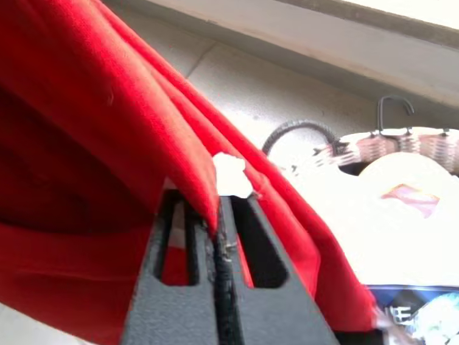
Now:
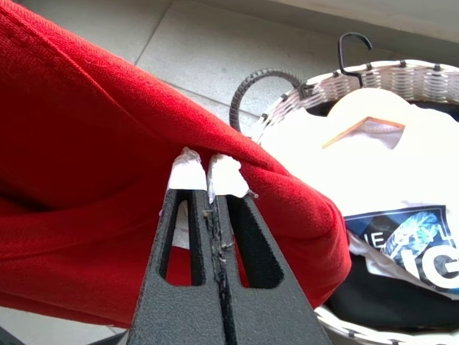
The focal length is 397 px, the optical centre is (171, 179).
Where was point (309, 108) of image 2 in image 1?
[341, 166]
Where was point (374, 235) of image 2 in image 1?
[400, 309]
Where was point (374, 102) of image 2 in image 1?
[411, 167]
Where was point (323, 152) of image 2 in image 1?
[352, 213]
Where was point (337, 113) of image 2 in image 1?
[370, 173]
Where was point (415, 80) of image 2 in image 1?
[455, 153]
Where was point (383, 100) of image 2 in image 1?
[421, 167]
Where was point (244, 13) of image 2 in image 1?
[282, 66]
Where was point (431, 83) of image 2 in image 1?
out of view
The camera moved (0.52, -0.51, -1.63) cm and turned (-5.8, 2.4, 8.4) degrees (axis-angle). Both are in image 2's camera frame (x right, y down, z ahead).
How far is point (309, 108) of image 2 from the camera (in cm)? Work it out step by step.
In image 1: (341, 166)
Lens distortion: small
With the camera's turn undone = (341, 166) rotated by (5.8, -2.4, -8.4) degrees = (317, 103)
Shift in x = 317 - 309 = 8 px, too small to triangulate
Depth ≈ 58.8 cm
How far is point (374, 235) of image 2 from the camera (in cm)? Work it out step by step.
In image 1: (400, 309)
Lens distortion: small
With the camera's turn undone = (400, 309) rotated by (5.8, -2.4, -8.4) degrees = (386, 232)
Shift in x = 386 - 374 = 12 px
Pixels from centre = 386 - 171 = 215 px
Depth = (focal length · move right - pixels from centre · move ahead) / shift = (397 · 0.52 - 215 · (-1.63)) / 12 = (206.44 - (-350.45)) / 12 = 556.89 / 12 = 46.4 cm
